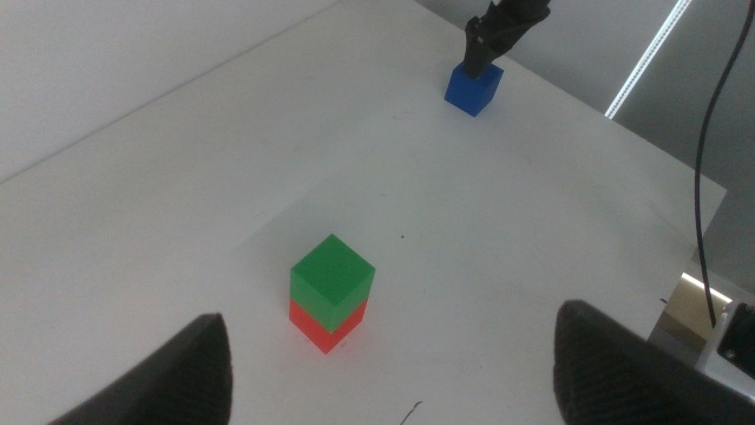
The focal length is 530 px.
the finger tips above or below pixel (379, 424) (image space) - Above.
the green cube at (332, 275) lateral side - Left.
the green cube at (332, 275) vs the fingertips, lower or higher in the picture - Higher.
